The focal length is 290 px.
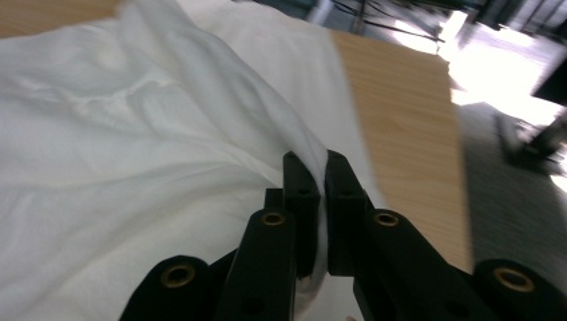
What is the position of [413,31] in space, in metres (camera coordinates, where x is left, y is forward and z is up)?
(-0.780, 1.722, 0.768)

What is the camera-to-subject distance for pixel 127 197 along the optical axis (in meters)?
0.208

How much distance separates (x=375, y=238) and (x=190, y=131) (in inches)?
7.90

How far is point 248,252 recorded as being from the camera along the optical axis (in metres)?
0.062

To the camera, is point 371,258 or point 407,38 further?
point 407,38

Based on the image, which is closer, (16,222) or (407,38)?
(16,222)

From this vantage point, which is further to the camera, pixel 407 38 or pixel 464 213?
pixel 407 38

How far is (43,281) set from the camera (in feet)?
0.590

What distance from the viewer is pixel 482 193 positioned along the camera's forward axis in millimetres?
1097

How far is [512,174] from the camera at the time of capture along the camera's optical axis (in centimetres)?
115.9

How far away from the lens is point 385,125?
0.332m

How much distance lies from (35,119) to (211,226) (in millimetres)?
178

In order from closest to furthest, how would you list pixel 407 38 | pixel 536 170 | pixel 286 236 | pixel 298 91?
pixel 286 236 < pixel 298 91 < pixel 536 170 < pixel 407 38

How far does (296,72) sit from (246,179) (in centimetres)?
20.0

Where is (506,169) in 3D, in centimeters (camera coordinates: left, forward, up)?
(-91.1, 117.7, -3.7)

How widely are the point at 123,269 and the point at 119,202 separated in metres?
0.047

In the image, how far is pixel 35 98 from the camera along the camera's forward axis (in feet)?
0.854

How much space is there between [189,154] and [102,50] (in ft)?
0.568

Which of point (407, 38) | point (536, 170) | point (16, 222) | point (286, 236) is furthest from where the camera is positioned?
point (407, 38)

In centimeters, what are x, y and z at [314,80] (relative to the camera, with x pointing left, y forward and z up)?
(-4.0, 36.3, 9.9)

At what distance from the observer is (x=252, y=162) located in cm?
22.2

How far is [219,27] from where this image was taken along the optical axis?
1.309 ft

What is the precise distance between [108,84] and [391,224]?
0.942 feet
